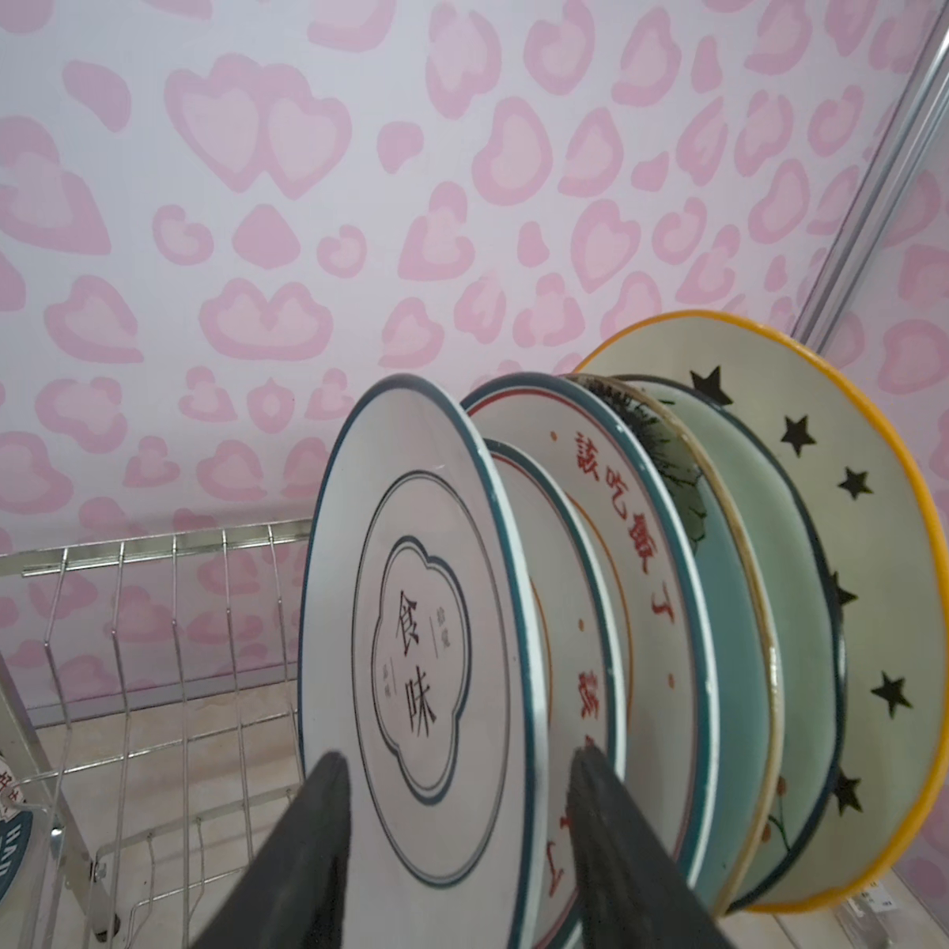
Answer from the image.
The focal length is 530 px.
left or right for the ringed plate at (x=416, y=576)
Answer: Looks like left.
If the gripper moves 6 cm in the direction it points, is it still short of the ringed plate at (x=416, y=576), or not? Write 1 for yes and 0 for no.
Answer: 1
